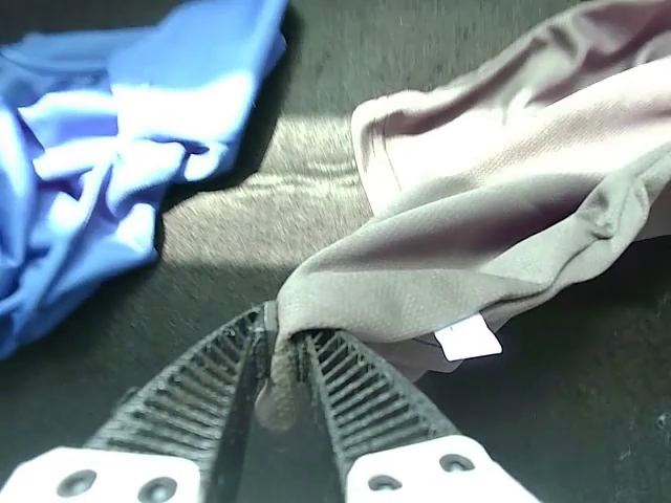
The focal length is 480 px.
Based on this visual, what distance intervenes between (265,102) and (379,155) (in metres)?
0.076

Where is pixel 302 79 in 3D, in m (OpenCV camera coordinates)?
(-0.012, -0.091, 0.263)

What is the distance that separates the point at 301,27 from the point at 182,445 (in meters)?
0.238

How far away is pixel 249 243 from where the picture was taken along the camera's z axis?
0.267 m

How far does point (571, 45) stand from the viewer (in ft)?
0.763

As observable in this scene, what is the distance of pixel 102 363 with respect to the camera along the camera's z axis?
283mm

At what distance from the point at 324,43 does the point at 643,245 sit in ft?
0.626

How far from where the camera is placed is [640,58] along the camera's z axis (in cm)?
22.9

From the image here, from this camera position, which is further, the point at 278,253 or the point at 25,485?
the point at 278,253

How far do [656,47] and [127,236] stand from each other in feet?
0.943

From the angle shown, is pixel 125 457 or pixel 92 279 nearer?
pixel 125 457

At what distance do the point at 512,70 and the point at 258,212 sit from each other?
0.150m

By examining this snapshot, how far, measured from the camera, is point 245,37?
0.257 meters

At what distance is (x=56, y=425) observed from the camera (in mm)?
286

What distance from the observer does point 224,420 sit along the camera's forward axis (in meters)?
0.088

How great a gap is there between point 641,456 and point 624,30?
0.202 m

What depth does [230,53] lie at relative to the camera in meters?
0.258

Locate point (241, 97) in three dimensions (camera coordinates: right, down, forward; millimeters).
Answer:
(-44, -78, 253)

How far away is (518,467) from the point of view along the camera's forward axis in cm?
23.2

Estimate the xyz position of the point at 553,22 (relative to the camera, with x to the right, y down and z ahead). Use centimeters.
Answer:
(11.2, -10.9, 23.4)

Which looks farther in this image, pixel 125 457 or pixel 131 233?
pixel 131 233
